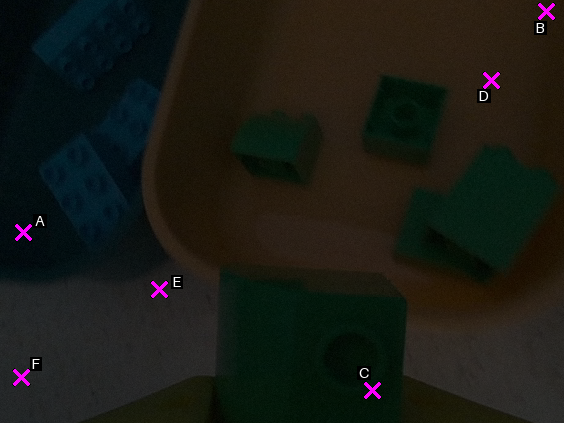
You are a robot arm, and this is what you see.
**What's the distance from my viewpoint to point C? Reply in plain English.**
It's roughly 68 millimetres from the lens.

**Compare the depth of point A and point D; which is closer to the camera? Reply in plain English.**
point D

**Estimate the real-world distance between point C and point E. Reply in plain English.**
Best guess: 195 millimetres.

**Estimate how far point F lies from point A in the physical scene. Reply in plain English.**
Looks like 80 millimetres.

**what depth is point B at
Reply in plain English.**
I'd estimate 225 millimetres.

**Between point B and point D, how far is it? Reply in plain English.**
Somewhere around 40 millimetres.

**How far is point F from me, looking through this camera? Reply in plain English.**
Close to 253 millimetres.

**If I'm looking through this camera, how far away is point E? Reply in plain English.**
I'd say 248 millimetres.

